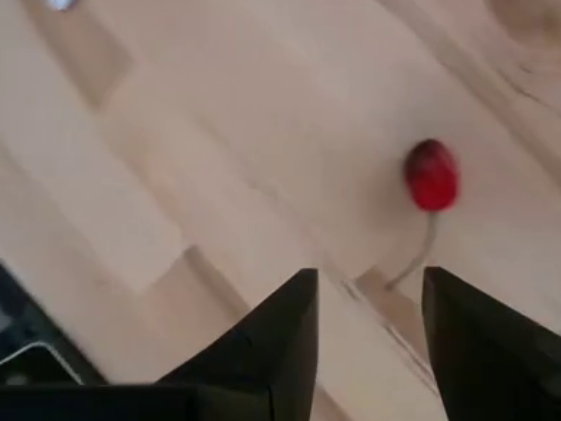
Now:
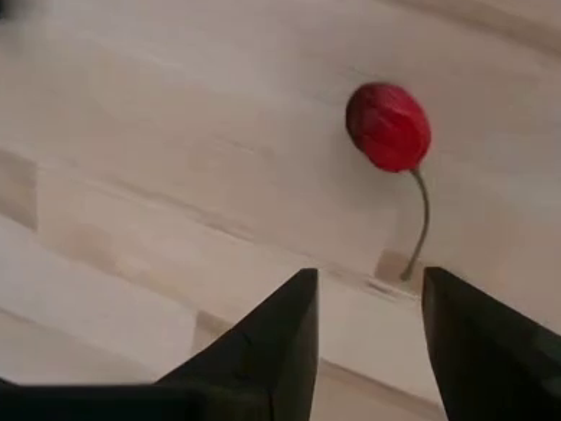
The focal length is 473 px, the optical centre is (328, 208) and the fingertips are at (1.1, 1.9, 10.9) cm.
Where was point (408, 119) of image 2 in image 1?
[452, 177]
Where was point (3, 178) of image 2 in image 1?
[99, 57]
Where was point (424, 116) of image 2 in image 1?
[461, 179]
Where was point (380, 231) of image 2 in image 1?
[376, 248]
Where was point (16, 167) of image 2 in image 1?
[117, 56]
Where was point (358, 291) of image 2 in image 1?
[334, 288]
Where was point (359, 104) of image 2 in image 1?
[424, 149]
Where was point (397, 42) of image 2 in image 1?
[466, 123]
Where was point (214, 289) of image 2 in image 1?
[217, 234]
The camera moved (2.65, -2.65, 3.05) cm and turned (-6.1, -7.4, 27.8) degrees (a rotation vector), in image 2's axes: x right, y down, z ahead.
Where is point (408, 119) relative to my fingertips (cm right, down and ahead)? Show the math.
In image 1: (452, 177)
Lens distortion: small
Without the rotation = (452, 177) rotated by (6.1, 7.4, -27.8) degrees = (477, 52)
Parallax in x = 477 - 408 = 69 px
Pixels from centre = 477 - 328 = 149 px
Depth = (focal length * move right - pixels from centre * move ahead) / parallax = (473 * 2.65 - 149 * 3.05) / 69 = (1253.45 - 454.45) / 69 = 799 / 69 = 11.6 cm
Right of the camera = (x - centre x) * depth / focal length = (408 - 328) * 11.6 / 473 = 2.0 cm
Down from the camera = (y - centre y) * depth / focal length = (119 - 208) * 11.6 / 473 = -2.2 cm
From the fingertips = (right, down, depth) - fingertips = (2.0, -2.2, 11.6) - (1.1, 1.9, 10.9) = (0.9, -4.1, 0.7) cm
Is that point where the fingertips would close? no
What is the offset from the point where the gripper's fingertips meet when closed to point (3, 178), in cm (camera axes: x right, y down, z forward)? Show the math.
In image 1: (99, 57)
Lens distortion: small
Without the rotation = (99, 57) rotated by (6.1, 7.4, -27.8) degrees = (110, 120)
Parallax in x = 110 - 3 = 107 px
Pixels from centre = 110 - 328 = -218 px
Depth = (focal length * move right - pixels from centre * move ahead) / parallax = (473 * 2.65 - (-218) * 3.05) / 107 = (1253.45 - (-664.9)) / 107 = 1918.35 / 107 = 17.9 cm
Right of the camera ≈ -12.5 cm
Down from the camera ≈ -1.2 cm
From the fingertips = (right, down, depth) - fingertips = (-12.5, -1.2, 17.9) - (1.1, 1.9, 10.9) = (-13.6, -3.1, 7.0) cm
Is that point where the fingertips would close? no
